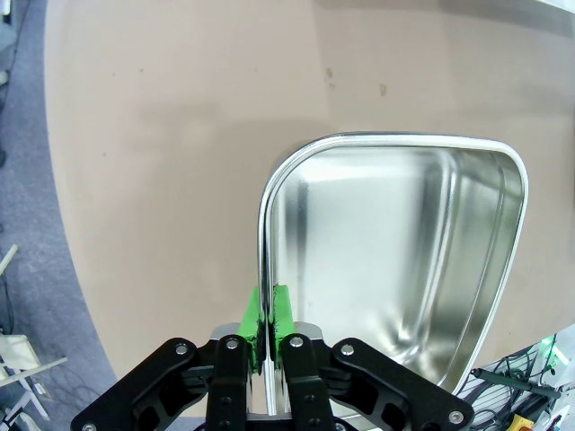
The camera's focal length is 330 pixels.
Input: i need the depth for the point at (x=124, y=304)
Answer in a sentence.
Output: The photo places the point at (x=124, y=304) at a depth of 35.3 cm.
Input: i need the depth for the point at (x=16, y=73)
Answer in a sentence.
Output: The photo places the point at (x=16, y=73) at a depth of 104.7 cm.
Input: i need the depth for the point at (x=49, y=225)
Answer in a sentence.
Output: The photo places the point at (x=49, y=225) at a depth of 124.2 cm.
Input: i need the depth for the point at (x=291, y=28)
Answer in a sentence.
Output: The photo places the point at (x=291, y=28) at a depth of 28.5 cm.
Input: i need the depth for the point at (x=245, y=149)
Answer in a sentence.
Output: The photo places the point at (x=245, y=149) at a depth of 31.5 cm.
